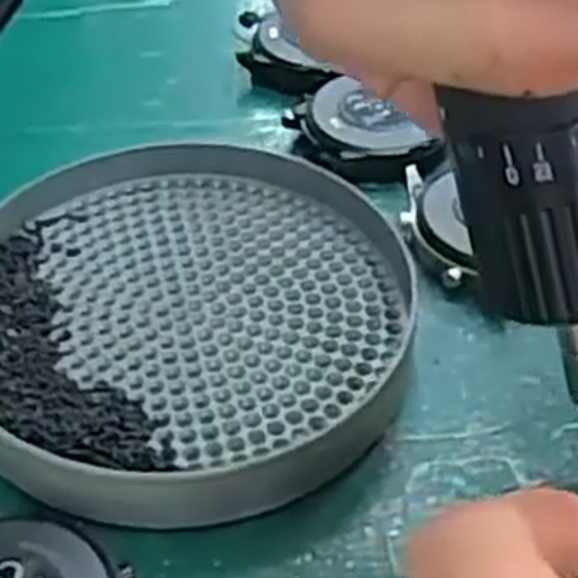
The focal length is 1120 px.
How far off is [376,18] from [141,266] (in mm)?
153

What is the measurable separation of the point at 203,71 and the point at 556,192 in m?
0.232

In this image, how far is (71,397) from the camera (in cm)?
25.6

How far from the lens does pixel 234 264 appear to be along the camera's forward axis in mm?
293

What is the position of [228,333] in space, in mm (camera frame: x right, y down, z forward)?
(-15, 11, 274)

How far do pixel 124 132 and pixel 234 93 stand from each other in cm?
4.3

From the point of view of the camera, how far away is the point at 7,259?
289 mm

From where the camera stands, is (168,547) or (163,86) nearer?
(168,547)

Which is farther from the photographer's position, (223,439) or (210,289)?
(210,289)

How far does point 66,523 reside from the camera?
23.8 centimetres

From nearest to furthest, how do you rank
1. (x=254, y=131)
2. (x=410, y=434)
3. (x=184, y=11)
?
1. (x=410, y=434)
2. (x=254, y=131)
3. (x=184, y=11)

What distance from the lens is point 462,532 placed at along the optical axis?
0.162m

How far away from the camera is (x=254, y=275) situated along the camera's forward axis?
28.8cm

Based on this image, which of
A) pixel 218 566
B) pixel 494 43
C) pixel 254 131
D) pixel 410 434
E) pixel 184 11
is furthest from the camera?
pixel 184 11

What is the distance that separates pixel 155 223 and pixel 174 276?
0.021m

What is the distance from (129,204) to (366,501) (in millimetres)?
111

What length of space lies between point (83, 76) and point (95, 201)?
3.09 inches

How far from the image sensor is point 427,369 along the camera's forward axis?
10.89 inches

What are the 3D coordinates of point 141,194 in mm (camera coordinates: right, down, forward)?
(-41, -26, 312)

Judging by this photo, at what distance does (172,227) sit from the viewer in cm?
30.3

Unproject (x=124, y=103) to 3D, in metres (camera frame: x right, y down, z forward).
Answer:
(-0.053, -0.060, 0.359)

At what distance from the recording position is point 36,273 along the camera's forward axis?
28.9cm

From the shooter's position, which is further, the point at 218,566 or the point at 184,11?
the point at 184,11
